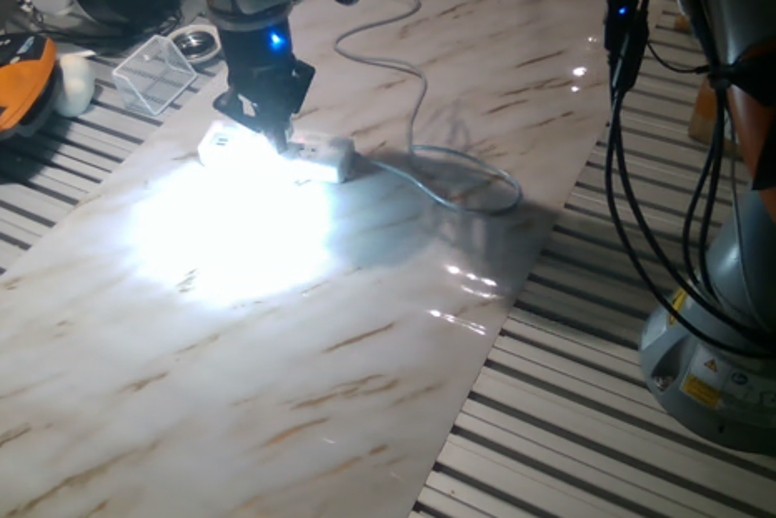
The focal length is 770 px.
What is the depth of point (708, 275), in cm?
69.7
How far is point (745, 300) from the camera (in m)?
0.668
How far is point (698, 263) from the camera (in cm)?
71.2
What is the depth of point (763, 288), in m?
0.661
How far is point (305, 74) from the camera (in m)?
0.881
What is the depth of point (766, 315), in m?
0.659
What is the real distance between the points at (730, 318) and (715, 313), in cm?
1.6
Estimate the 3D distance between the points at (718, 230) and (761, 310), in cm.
8.3
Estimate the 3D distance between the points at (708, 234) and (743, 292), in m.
0.068
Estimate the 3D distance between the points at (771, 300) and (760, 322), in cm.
2.2
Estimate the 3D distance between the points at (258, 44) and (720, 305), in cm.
51.6
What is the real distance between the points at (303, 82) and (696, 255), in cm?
46.9
